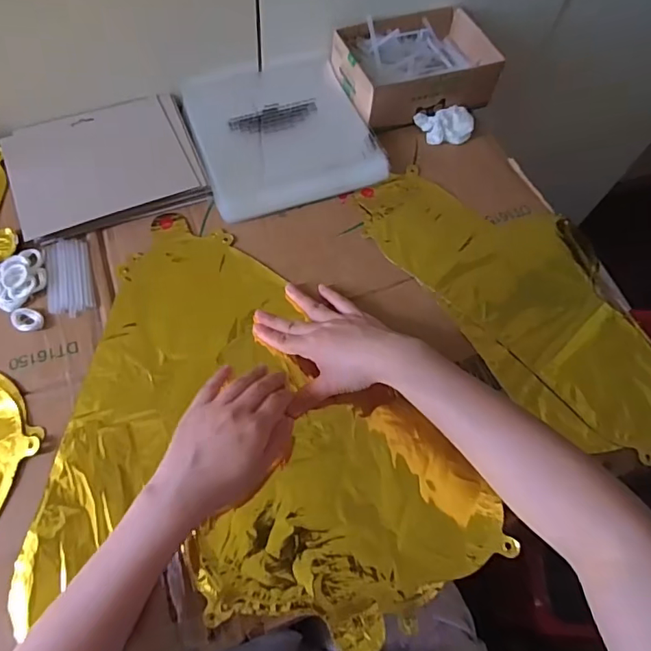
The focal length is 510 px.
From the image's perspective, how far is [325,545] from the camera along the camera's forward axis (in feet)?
1.443

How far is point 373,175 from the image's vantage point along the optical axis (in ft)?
1.961

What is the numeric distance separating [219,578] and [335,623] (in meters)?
0.098

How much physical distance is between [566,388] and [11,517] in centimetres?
51.7

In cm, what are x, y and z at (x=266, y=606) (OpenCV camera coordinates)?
(-4.8, 22.1, 41.7)

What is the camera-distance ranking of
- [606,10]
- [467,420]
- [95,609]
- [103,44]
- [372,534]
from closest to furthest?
[95,609] < [467,420] < [372,534] < [103,44] < [606,10]

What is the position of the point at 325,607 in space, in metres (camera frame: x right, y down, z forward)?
(-0.001, 0.222, 0.421)

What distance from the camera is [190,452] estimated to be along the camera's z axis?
1.280ft

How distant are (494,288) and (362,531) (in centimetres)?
27.5

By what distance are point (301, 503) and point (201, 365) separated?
157 mm

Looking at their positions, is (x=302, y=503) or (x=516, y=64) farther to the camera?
(x=516, y=64)

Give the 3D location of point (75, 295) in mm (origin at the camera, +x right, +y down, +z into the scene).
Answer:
(-257, -32, 505)

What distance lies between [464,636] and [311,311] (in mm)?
384

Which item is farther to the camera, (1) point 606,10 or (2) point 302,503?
(1) point 606,10

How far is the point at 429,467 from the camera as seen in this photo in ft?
1.559

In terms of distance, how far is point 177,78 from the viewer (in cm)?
65.1

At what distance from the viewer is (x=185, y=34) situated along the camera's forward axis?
63.7cm

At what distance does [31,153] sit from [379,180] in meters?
0.409

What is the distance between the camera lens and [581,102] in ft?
4.127

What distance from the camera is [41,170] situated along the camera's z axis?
550mm

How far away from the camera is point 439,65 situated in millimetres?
675

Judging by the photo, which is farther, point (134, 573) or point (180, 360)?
point (180, 360)

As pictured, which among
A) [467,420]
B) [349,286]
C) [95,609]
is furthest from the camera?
[349,286]
